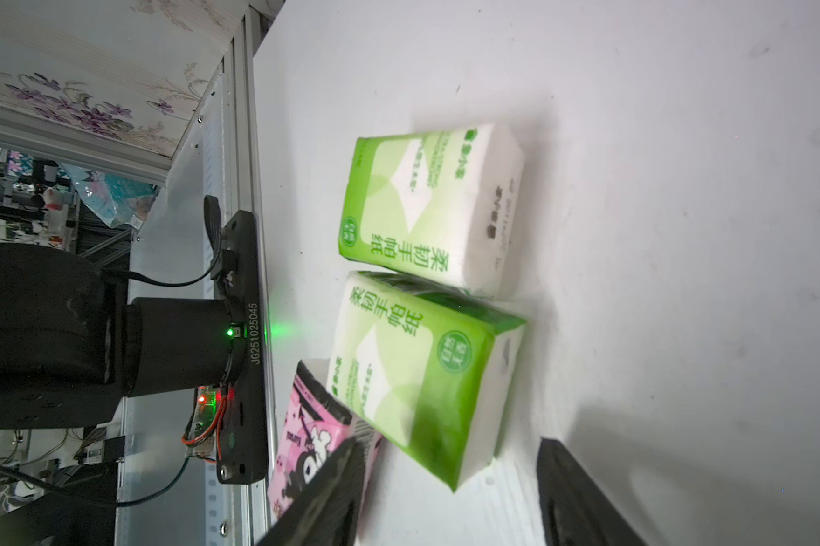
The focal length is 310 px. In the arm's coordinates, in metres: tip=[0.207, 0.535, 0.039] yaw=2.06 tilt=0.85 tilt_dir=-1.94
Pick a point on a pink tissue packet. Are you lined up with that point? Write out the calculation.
Pink tissue packet: at (318, 424)
Going straight down, the gripper lands at: (449, 453)
Gap right in the picture: about -0.070 m
Gap up in the picture: about -0.004 m
Picture right, in the arm's axes = (cos(yaw), sin(yaw)) = (cos(2.06), sin(2.06)) = (-0.470, 0.883)
Picture up, in the arm's axes = (-sin(yaw), cos(yaw)) = (-0.883, -0.470)
Move = gap right * picture right + gap up * picture up = -0.070 * (-0.470, 0.883) + (-0.004) * (-0.883, -0.470) = (0.036, -0.060) m
New position = tip + move = (0.207, 0.535) + (0.036, -0.060) = (0.243, 0.475) m
Length of the move = sqrt(0.036^2 + (-0.060)^2) = 0.070 m
Lined up (within 0.02 m)? 0.070 >= 0.02, so no
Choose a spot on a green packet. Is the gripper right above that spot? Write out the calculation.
Green packet: at (424, 348)
Going straight down, the gripper lands at: (449, 453)
Gap right in the picture: about -0.009 m
Gap up in the picture: about 0.030 m
Picture right, in the arm's axes = (cos(yaw), sin(yaw)) = (cos(2.06), sin(2.06)) = (-0.470, 0.883)
Picture up, in the arm's axes = (-sin(yaw), cos(yaw)) = (-0.883, -0.470)
Move = gap right * picture right + gap up * picture up = -0.009 * (-0.470, 0.883) + 0.030 * (-0.883, -0.470) = (-0.022, -0.022) m
New position = tip + move = (0.207, 0.535) + (-0.022, -0.022) = (0.185, 0.513) m
Length of the move = sqrt((-0.022)^2 + (-0.022)^2) = 0.031 m
Lined up (within 0.02 m)? 0.031 >= 0.02, so no
